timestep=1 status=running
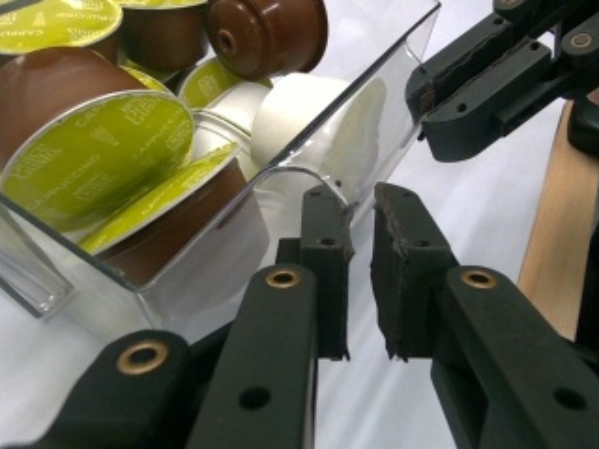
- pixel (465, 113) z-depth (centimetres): 11.2
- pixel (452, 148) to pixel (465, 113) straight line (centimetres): 1.3
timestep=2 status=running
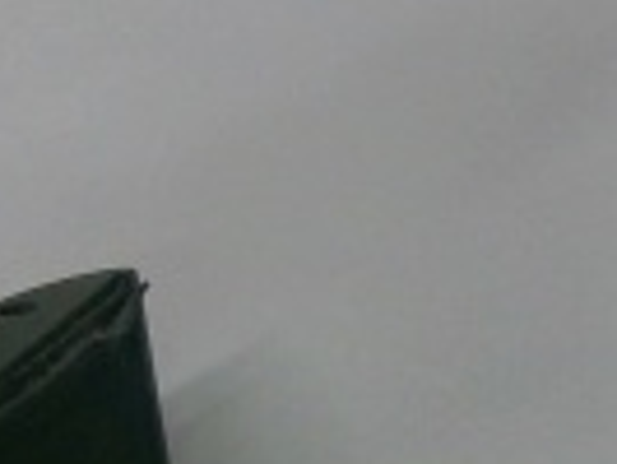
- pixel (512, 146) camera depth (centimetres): 11.4
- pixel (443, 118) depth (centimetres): 11.8
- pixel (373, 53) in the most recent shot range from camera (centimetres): 12.4
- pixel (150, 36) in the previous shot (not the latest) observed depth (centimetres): 17.4
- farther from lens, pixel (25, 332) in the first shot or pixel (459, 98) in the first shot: pixel (25, 332) in the first shot
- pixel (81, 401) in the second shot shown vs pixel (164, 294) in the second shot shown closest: pixel (81, 401) in the second shot shown
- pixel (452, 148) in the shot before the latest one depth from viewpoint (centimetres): 12.2
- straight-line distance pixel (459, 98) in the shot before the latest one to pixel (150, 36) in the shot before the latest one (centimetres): 13.0
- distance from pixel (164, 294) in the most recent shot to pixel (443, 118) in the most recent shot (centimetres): 3.6
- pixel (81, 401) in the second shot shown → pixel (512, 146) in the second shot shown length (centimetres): 5.7
